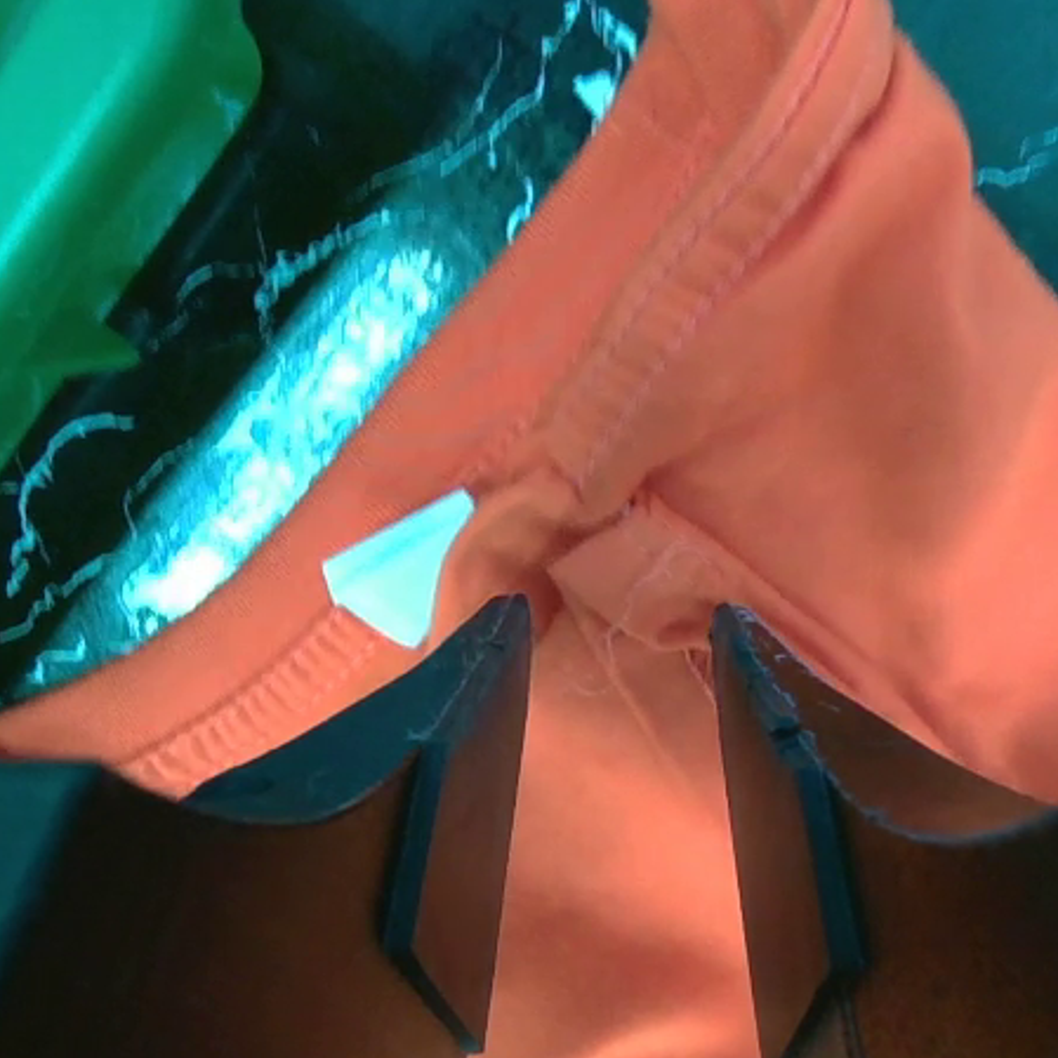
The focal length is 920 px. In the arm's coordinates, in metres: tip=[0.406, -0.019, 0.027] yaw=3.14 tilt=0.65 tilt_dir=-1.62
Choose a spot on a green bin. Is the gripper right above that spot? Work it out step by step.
Green bin: pixel (67, 81)
Spot straight below the gripper: (620, 628)
Gap right in the image ≈ -0.054 m
Gap up in the image ≈ 0.072 m
Image right, in the arm's axes = (cos(yaw), sin(yaw)) = (cos(3.14), sin(3.14)) = (-1.000, 0.002)
Image up, in the arm's axes = (-sin(yaw), cos(yaw)) = (-0.002, -1.000)
Move = gap right × image right + gap up × image up = -0.054 × (-1.000, 0.002) + 0.072 × (-0.002, -1.000) = (0.054, -0.072) m
Goal = tip + move = (0.406, -0.019) + (0.054, -0.072) = (0.460, -0.091) m
Length of the move = √(0.054² + (-0.072)²) = 0.090 m
Lined up (within 0.02 m)? 0.090 ≥ 0.02, so no
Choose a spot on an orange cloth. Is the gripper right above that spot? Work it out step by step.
Orange cloth: pixel (762, 373)
Spot straight below the gripper: (620, 628)
Gap right in the image ≈ 0.021 m
Gap up in the image ≈ 0.042 m
Image right, in the arm's axes = (cos(yaw), sin(yaw)) = (cos(3.14), sin(3.14)) = (-1.000, 0.002)
Image up, in the arm's axes = (-sin(yaw), cos(yaw)) = (-0.002, -1.000)
Move = gap right × image right + gap up × image up = 0.021 × (-1.000, 0.002) + 0.042 × (-0.002, -1.000) = (-0.021, -0.042) m
Goal = tip + move = (0.406, -0.019) + (-0.021, -0.042) = (0.385, -0.061) m
Length of the move = √((-0.021)² + (-0.042)²) = 0.047 m
Lined up (within 0.02 m)? 0.047 ≥ 0.02, so no
